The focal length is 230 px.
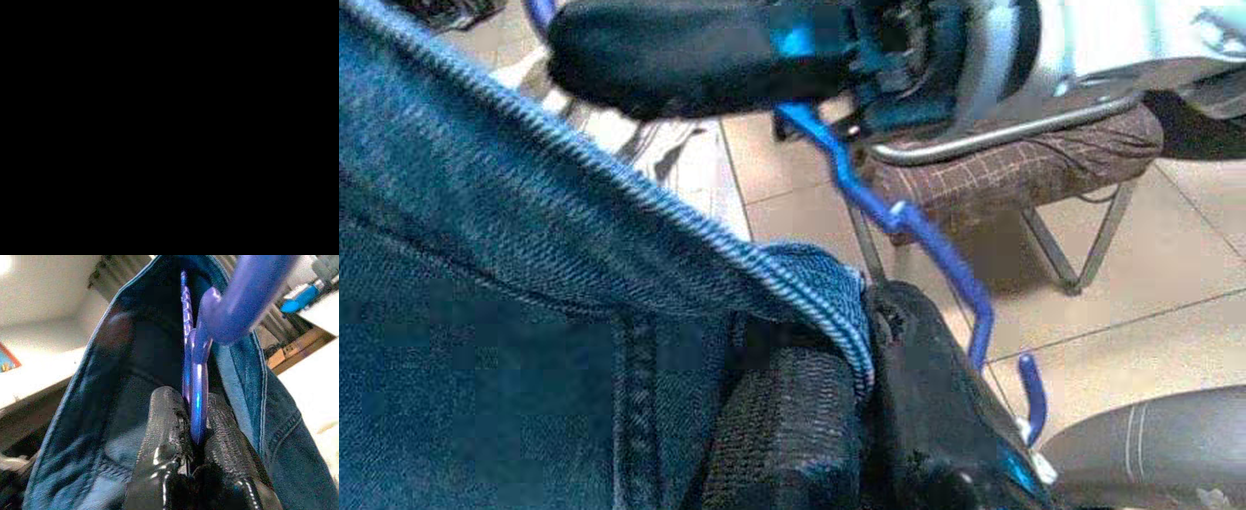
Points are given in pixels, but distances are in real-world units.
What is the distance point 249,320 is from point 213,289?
19mm

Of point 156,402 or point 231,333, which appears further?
point 156,402

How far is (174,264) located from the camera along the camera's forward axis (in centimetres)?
15.3

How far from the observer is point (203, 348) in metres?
0.063

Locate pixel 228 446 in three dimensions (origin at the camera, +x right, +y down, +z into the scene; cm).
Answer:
(1.6, 1.7, 6.0)

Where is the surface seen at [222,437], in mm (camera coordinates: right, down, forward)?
(15, 15, 63)

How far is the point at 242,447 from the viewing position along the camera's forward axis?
0.061 metres

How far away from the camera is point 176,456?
0.055 meters

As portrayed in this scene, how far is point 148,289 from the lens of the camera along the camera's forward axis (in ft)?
0.528

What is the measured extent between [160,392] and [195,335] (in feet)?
0.086

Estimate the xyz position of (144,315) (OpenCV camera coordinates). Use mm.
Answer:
(-19, -50, 170)

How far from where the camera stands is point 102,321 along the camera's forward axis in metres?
0.153

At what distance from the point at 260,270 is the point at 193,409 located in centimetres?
3.9

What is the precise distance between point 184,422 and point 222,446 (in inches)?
0.49

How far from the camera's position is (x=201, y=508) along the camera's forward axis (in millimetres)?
58

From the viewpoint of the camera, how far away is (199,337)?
0.061 meters

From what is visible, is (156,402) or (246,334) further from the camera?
(156,402)

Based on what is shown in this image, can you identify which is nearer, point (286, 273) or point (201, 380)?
point (286, 273)

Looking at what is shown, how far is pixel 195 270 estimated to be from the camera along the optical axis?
0.148m

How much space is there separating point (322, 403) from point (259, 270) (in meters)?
0.505
